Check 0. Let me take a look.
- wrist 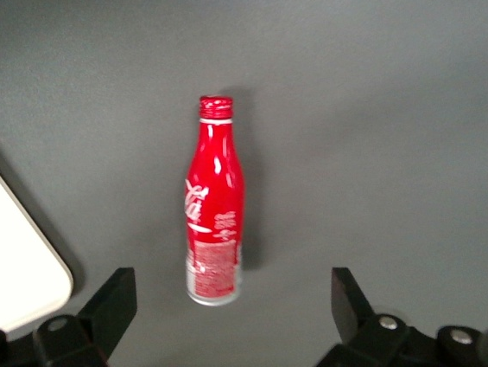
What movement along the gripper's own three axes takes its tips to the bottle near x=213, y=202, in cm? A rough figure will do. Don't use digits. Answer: left by two centimetres, up by zero centimetres and forward by twelve centimetres
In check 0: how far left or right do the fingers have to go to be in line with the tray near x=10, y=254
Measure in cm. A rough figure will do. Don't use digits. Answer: left by twenty-three centimetres
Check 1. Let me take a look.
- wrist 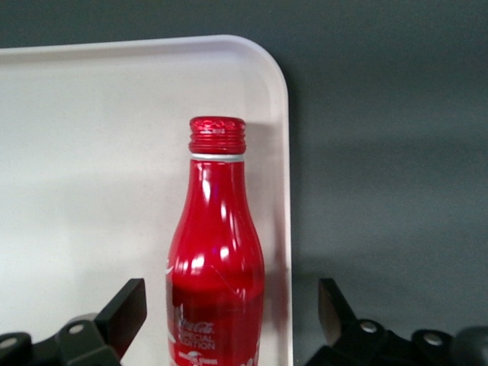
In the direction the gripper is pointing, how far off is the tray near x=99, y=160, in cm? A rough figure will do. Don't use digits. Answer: four centimetres
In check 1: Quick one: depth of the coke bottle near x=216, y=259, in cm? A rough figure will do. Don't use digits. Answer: fourteen centimetres
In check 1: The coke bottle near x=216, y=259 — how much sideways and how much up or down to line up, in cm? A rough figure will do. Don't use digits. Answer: left by zero centimetres and up by two centimetres
